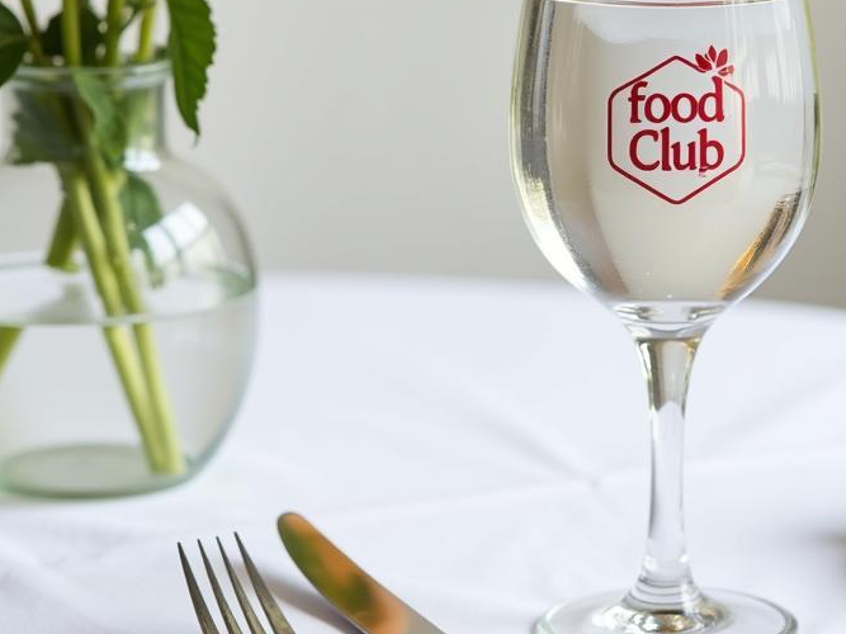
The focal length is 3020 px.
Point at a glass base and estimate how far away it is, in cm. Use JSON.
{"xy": [667, 632], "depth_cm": 76.5}
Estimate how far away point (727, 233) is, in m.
0.741
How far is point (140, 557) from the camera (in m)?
0.842
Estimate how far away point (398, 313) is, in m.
1.134
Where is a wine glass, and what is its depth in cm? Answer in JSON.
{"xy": [667, 179], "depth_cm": 73.3}
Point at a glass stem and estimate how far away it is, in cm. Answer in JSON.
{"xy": [666, 481], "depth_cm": 77.0}
